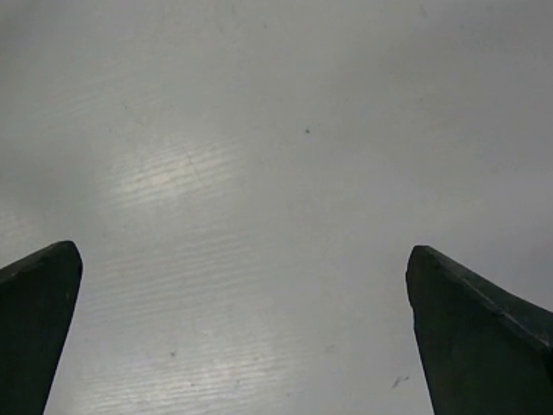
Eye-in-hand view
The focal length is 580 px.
Relative to the camera, the surface at (172, 107) sits at a depth of 0.355 m.
Judging by eye, the surface at (393, 313) is 0.337 m from the camera.
Measured from the camera, the surface at (82, 183) is 0.366 m away.
Measured from the camera, the surface at (401, 177) is 0.333 m away.
The camera is separated from the surface at (383, 15) by 0.331 m.
